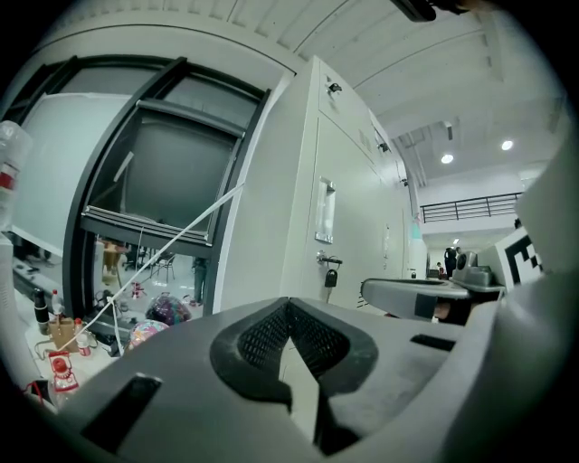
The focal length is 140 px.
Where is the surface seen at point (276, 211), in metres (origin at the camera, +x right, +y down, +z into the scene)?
(-0.021, -0.031, 0.210)

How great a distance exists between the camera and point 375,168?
0.372 meters

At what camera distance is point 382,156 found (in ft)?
1.442

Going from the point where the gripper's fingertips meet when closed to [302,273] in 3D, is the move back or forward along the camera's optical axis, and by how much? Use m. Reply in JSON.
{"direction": "forward", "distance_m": 0.069}

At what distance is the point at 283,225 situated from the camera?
0.603 ft

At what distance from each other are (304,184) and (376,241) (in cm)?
26.1

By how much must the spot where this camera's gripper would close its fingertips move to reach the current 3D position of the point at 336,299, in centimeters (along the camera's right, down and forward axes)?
(7.3, 6.6, 10.6)

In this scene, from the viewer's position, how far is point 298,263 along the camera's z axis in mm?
177

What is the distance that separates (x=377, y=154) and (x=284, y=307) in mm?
563

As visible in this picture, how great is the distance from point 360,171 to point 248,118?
4.195 feet

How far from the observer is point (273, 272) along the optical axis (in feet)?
0.581

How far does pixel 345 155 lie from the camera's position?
0.269 metres

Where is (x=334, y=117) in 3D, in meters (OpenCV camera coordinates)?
(0.109, -0.280, 0.269)

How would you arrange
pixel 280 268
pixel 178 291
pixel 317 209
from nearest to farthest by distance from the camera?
pixel 280 268
pixel 317 209
pixel 178 291

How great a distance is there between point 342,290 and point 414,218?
993 mm

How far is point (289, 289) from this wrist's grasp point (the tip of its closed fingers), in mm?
60

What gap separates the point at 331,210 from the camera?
0.222 metres

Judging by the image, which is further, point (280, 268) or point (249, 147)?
point (249, 147)

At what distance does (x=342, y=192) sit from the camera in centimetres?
24.6

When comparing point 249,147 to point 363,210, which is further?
point 249,147

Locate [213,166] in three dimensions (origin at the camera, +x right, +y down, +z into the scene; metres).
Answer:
(-0.522, -0.444, 0.823)

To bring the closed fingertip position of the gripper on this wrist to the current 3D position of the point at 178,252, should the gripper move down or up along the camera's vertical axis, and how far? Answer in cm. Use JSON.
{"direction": "down", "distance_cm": 6.6}

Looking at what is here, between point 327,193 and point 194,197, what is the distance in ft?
2.975

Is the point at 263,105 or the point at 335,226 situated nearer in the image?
the point at 335,226

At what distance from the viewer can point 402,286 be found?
9.3 centimetres

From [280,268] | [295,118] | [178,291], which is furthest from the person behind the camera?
[178,291]

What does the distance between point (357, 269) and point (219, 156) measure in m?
1.050
